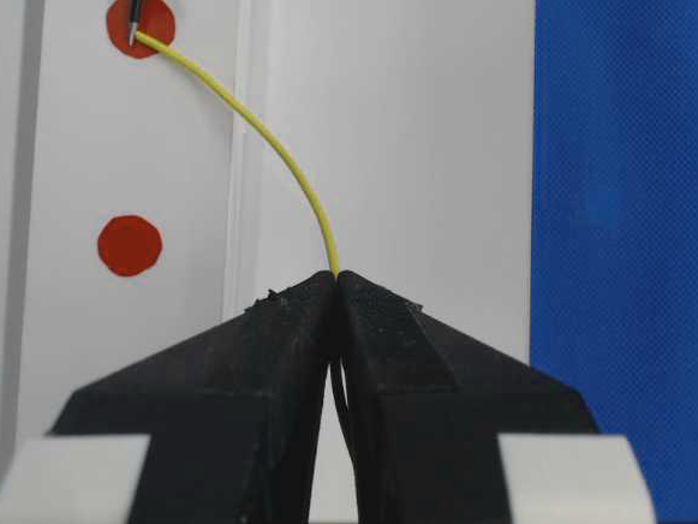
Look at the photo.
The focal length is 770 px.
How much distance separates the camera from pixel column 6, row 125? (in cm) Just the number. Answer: 21.8
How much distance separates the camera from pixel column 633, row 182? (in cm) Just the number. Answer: 22.3
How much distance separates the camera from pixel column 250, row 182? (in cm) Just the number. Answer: 21.1
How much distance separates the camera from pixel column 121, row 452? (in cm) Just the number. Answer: 6.6
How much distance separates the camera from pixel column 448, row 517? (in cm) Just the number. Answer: 6.0
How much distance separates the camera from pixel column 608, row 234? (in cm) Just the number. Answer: 22.2
